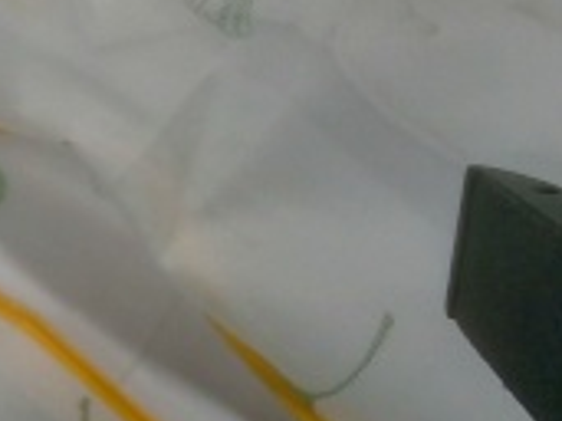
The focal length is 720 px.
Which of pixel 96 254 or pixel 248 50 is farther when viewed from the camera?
pixel 248 50

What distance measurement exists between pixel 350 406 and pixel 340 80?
0.386 feet

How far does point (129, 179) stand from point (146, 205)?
0.01 meters

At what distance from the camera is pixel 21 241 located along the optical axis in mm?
196

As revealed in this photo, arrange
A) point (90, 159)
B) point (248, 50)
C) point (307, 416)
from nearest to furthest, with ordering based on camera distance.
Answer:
point (307, 416) → point (90, 159) → point (248, 50)

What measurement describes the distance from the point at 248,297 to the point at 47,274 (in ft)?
0.18

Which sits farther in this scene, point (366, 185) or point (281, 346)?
point (366, 185)

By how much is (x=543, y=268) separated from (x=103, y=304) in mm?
128

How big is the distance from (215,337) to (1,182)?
0.08m

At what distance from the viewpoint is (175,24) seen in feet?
0.86

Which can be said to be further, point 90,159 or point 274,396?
point 90,159

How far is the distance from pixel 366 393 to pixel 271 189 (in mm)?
66

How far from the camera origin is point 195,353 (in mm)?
185

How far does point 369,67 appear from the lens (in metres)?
0.26

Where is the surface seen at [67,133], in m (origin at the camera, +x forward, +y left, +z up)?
(0.222, 0.069, 0.025)

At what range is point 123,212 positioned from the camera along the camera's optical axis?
20.8cm

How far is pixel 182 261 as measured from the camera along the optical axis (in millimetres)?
201

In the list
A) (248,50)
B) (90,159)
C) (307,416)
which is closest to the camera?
(307,416)

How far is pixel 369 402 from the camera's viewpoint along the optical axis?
186mm

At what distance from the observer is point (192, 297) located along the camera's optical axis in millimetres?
195

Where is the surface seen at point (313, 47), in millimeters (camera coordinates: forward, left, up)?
(265, -11, 60)

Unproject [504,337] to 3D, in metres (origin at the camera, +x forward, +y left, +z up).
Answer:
(0.096, -0.027, -0.015)

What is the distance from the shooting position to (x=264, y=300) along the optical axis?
0.651 feet
